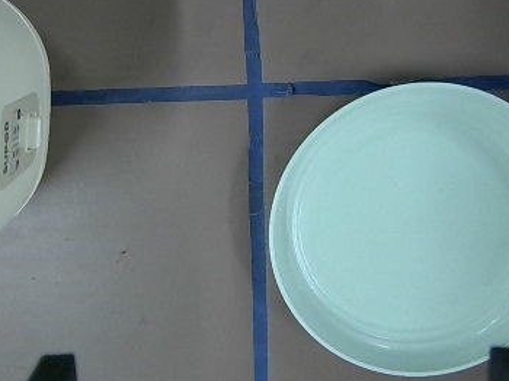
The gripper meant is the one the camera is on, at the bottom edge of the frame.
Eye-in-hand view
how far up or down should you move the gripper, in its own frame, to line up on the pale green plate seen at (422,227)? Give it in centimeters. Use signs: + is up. -4.2
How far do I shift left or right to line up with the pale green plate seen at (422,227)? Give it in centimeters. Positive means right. +11.9
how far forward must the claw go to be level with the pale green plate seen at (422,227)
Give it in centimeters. 29.5
